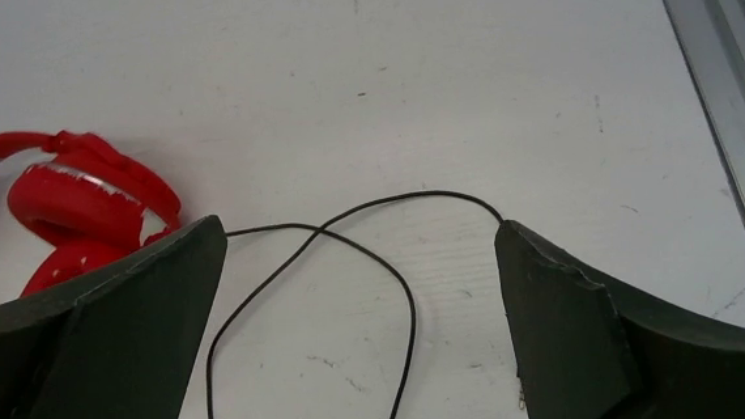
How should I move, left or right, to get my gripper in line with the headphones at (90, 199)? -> Left
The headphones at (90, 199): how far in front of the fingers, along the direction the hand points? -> Roughly 0.070 meters
